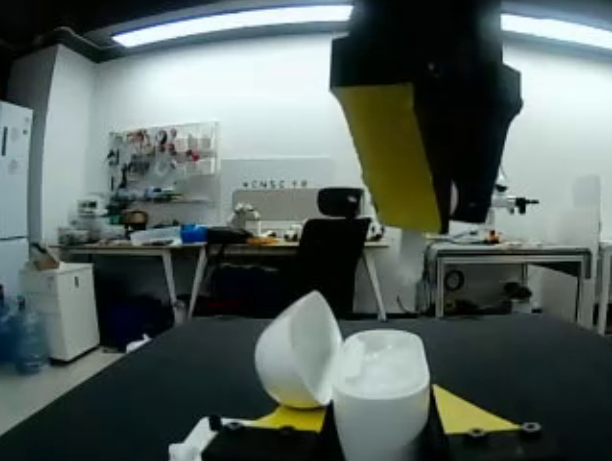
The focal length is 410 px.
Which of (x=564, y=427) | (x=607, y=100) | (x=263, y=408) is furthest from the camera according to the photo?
(x=607, y=100)

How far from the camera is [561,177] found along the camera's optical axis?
2.784 m

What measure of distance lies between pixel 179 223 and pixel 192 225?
0.408 meters

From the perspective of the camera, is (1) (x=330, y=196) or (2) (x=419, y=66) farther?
(1) (x=330, y=196)

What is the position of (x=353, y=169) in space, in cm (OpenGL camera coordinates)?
(36.3, 46.6, -308.4)

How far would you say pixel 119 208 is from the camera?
3.426 meters

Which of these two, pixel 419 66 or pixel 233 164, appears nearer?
pixel 419 66

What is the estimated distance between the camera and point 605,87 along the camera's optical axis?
271.6cm

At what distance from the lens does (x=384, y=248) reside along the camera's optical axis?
9.792 feet

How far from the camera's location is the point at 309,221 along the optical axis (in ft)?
6.964

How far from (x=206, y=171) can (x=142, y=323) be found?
4.325 ft

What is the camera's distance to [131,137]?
344.4 centimetres

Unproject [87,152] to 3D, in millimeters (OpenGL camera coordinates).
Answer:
(-2203, 752, -3551)

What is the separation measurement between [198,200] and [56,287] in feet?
4.627

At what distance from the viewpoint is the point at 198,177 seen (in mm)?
3304

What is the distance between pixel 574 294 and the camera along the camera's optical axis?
2.387 metres

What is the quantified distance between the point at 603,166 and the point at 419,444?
11.916 feet
